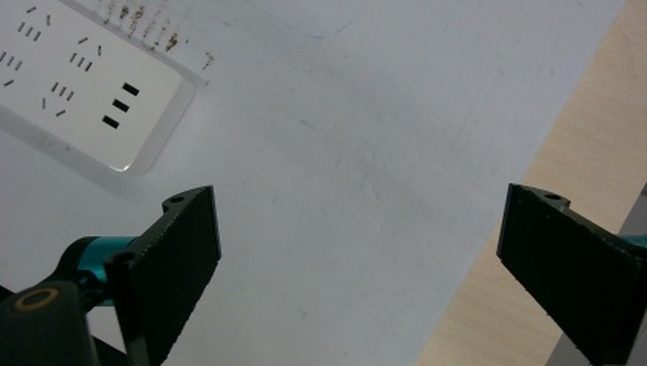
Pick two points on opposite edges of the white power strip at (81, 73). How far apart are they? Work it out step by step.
Real span ≈ 8.5 cm
Edge pixels: (48, 131), (107, 30)
Span in pixels = √((107 - 48)² + (131 - 30)²) = 117 px
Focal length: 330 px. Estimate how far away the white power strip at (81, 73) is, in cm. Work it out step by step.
Distance from the camera = focal length · real span / span in pixels = 330 · 8.5 / 117 = 24.0 cm
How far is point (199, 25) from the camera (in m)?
0.27
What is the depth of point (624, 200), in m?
0.29
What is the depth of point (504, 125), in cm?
27.6
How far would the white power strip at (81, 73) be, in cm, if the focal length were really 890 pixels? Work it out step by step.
Distance from the camera = focal length · real span / span in pixels = 890 · 8.5 / 117 = 64.7 cm
